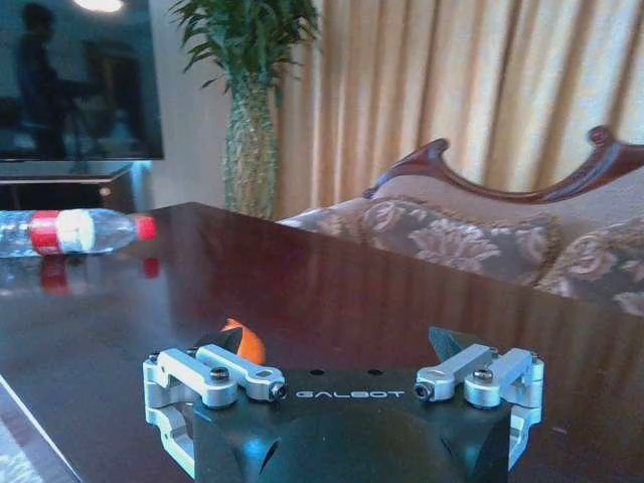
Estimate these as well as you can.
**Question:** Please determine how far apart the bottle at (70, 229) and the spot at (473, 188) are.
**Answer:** Somewhere around 58.4 inches.

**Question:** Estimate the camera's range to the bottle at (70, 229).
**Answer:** Roughly 20.5 inches.

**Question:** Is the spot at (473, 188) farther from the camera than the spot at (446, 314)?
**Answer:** Yep

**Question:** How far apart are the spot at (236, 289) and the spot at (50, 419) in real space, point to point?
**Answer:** About 8.6 inches, straight-line.

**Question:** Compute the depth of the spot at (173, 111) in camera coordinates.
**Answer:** Around 102.5 inches.

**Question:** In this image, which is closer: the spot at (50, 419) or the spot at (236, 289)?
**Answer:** The spot at (50, 419) is closest.

